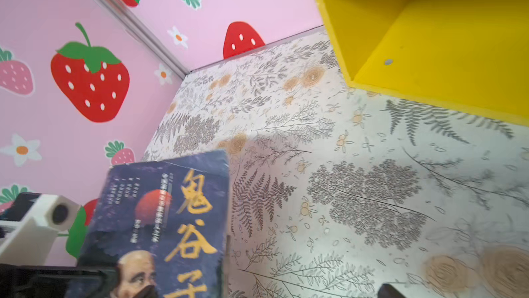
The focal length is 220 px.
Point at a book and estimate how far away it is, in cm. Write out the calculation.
Pixel: (157, 232)
Opposite edges: (78, 259), (224, 264)
Apparent size = sqrt((224 - 78)**2 + (264 - 259)**2) = 146 px
Real size ~ 14.4 cm
Distance = focal length * real size / apparent size = 220 * 14.4 / 146 = 21.7 cm
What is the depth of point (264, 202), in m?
0.32
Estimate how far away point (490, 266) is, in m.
0.17
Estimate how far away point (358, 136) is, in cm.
28.2
